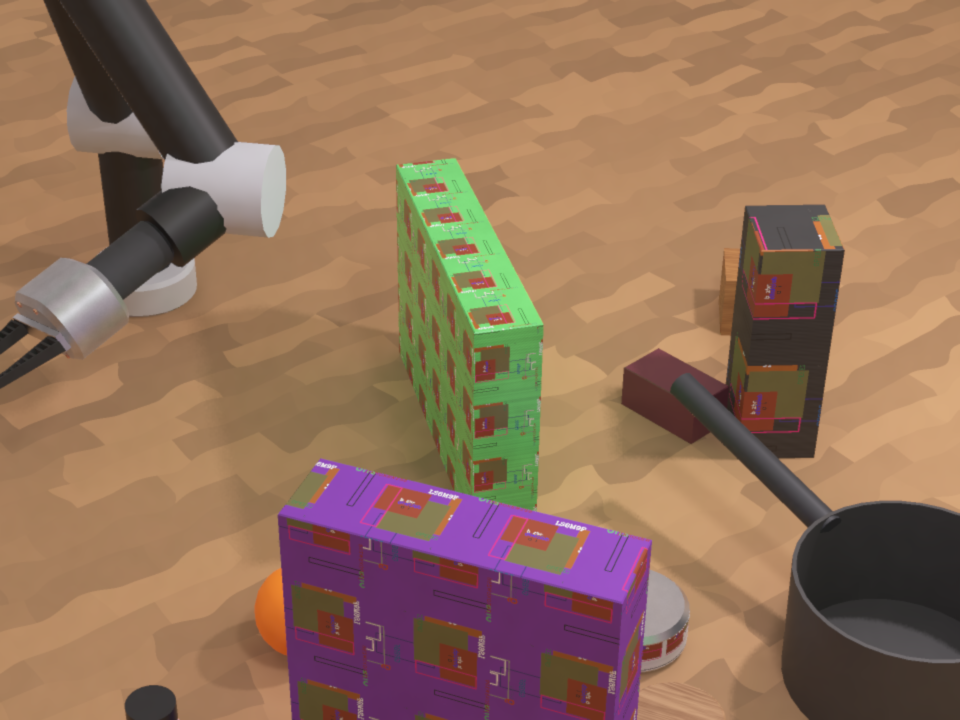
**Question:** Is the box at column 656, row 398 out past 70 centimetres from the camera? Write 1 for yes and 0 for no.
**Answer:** 1

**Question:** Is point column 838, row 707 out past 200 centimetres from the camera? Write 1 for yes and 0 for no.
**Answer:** 0

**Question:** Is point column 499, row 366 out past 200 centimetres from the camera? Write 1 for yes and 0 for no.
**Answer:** 0

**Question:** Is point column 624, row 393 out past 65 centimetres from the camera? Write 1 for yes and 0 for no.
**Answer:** 1

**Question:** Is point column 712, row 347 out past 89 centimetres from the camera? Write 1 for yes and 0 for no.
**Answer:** 1

